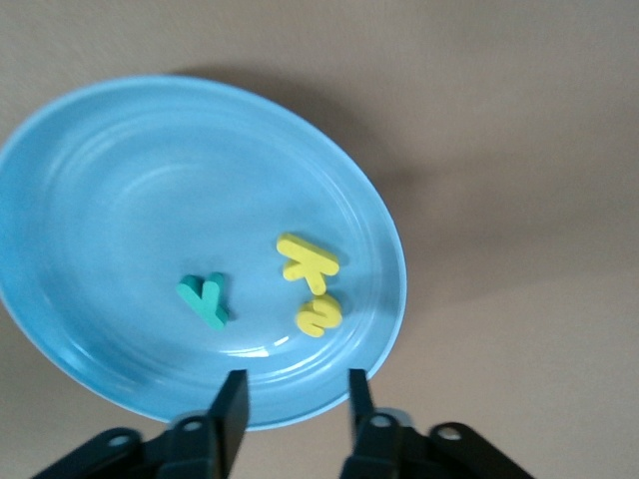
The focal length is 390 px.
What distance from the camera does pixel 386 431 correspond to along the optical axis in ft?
0.365

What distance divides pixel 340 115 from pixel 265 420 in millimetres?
178

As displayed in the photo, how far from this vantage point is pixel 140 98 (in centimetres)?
14.9

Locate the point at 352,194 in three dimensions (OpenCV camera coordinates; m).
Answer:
(0.013, -0.022, 0.168)

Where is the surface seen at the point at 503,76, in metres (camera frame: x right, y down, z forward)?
(0.074, -0.069, 0.157)

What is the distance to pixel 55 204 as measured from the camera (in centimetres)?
18.0

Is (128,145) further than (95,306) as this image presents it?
No

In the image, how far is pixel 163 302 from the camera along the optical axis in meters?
0.212

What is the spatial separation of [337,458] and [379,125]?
0.239 m

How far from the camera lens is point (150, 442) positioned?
0.386 ft

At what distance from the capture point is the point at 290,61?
0.157 m

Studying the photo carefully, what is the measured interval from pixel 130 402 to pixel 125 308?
0.058 m

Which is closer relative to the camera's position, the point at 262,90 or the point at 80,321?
the point at 262,90

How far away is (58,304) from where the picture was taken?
0.203 metres

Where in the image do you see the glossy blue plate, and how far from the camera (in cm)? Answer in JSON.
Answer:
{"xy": [120, 180], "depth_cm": 17.8}

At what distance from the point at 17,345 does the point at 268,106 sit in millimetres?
226

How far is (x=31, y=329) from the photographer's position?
199 mm

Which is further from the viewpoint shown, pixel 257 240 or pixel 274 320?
pixel 274 320
